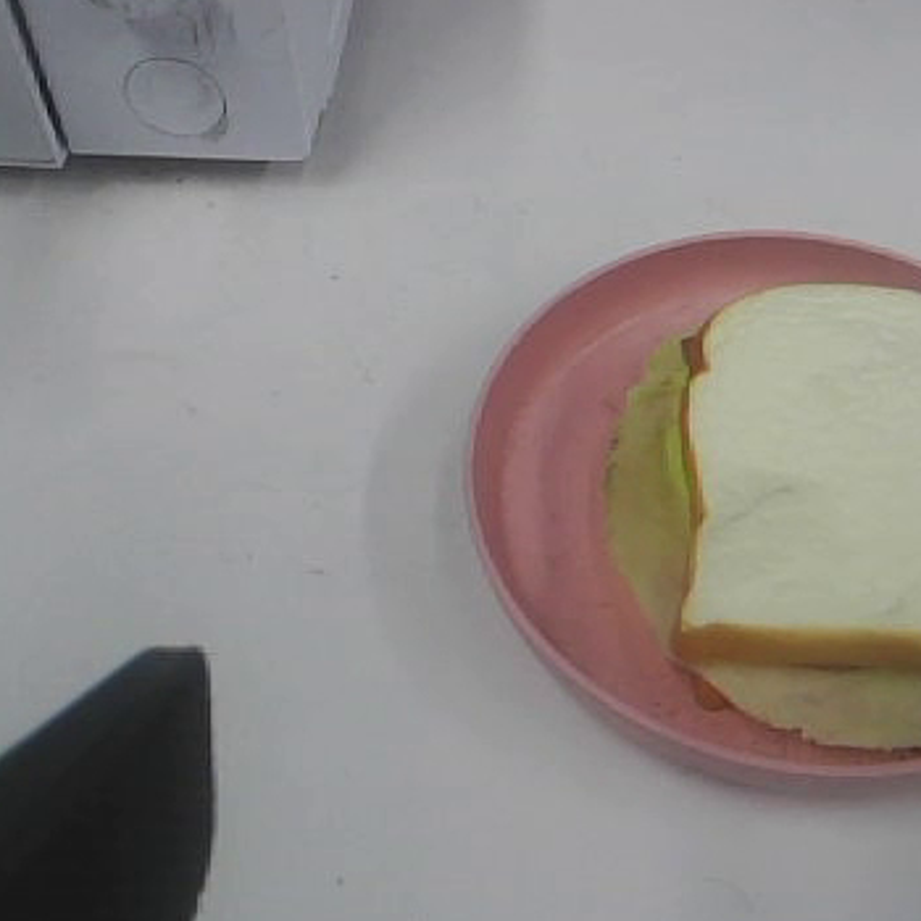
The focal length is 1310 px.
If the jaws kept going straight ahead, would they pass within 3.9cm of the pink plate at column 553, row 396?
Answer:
no
